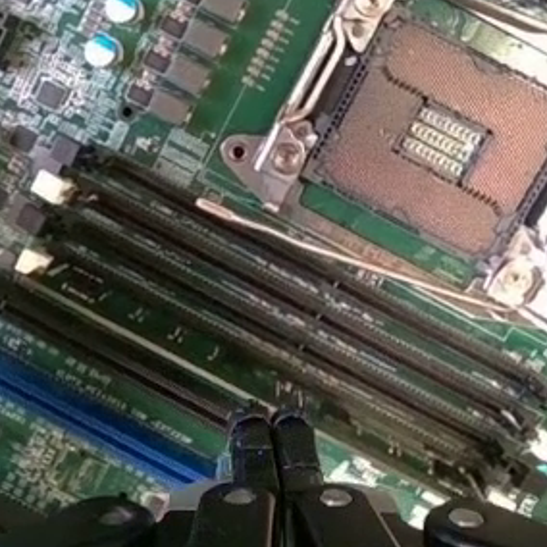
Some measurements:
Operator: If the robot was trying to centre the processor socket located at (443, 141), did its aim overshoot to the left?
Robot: Yes.
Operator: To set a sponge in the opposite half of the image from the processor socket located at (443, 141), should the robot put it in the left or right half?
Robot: Left.
